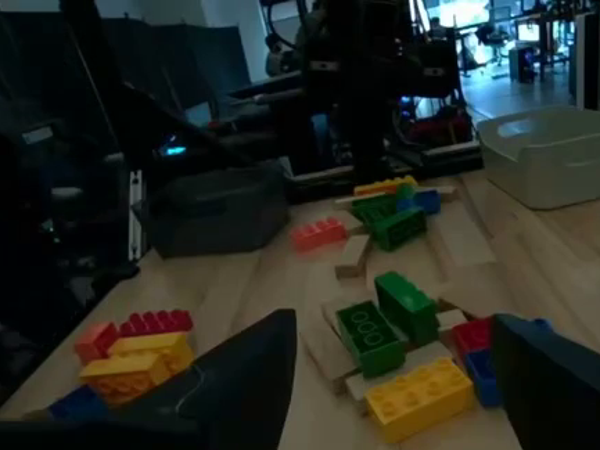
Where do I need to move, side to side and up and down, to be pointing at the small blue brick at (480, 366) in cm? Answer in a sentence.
Shift it 7.0 centimeters to the right and 11.7 centimeters down.
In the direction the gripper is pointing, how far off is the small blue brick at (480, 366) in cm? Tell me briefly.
Roughly 15.3 centimeters ahead of the tips.
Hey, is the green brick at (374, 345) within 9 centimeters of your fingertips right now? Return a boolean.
False
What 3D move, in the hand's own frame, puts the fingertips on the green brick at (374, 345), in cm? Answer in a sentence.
Measured from the fingertips in the gripper frame, the green brick at (374, 345) lies 0.2 centimeters to the right, 11.3 centimeters down and 17.1 centimeters forward.
